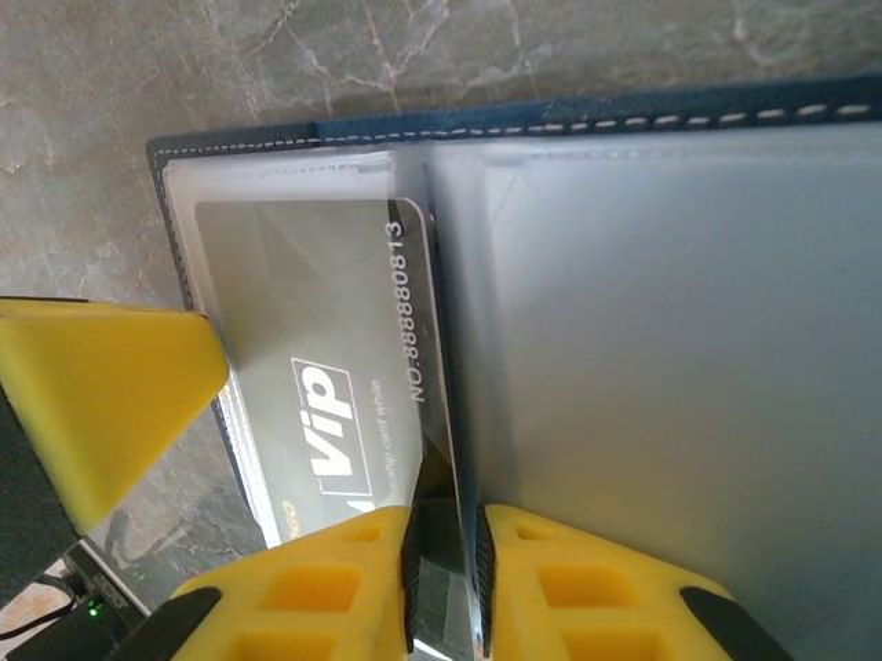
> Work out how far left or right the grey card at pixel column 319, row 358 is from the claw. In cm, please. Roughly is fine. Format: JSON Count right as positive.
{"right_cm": -2}
